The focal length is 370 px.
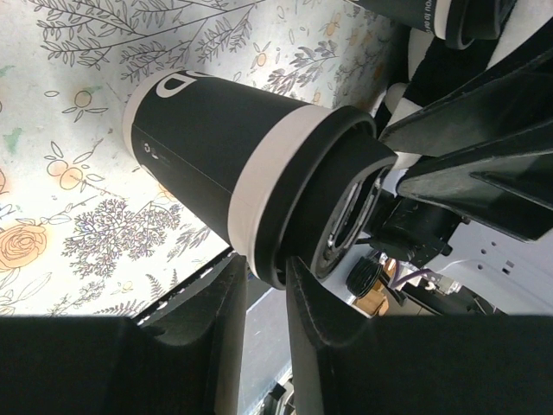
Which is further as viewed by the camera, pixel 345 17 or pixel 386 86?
pixel 386 86

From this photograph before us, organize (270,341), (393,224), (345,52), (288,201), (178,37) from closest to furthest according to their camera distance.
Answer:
(288,201) → (178,37) → (345,52) → (393,224) → (270,341)

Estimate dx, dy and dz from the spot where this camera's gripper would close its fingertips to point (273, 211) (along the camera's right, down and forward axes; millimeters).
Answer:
(2, -19, -13)

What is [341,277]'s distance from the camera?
77.2cm

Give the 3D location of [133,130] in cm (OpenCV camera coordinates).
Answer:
(-7.4, -4.0, 19.2)

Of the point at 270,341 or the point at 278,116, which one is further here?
the point at 270,341

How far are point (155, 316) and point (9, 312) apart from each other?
0.391ft

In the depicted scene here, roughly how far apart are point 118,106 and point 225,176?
3.43 inches

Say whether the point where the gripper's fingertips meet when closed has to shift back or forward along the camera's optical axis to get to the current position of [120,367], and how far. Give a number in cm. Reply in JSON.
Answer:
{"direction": "back", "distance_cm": 11.4}

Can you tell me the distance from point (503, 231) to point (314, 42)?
206 mm

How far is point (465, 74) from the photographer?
33.5 centimetres

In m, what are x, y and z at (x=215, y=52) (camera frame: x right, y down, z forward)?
(-0.038, -0.096, 0.229)

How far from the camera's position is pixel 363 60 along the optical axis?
394mm

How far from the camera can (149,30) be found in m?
0.188

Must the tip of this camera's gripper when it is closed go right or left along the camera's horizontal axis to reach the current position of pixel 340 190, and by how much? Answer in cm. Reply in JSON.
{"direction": "right", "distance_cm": 2.7}

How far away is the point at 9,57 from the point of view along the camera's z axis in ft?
0.480

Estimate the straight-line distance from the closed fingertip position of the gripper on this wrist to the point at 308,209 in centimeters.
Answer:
2.8

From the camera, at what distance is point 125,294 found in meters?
0.268

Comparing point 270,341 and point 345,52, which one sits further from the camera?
point 270,341

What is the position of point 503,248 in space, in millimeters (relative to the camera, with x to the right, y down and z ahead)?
(251, 46, 411)

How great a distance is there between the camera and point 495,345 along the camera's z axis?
0.032m

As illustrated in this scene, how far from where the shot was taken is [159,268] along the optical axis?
28.5cm

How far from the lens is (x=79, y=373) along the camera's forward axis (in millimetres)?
30

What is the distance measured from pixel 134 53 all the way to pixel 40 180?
0.078 m

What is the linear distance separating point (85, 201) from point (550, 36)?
0.253 metres

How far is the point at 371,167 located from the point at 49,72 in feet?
0.469

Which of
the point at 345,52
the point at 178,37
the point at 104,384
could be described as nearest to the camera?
the point at 104,384
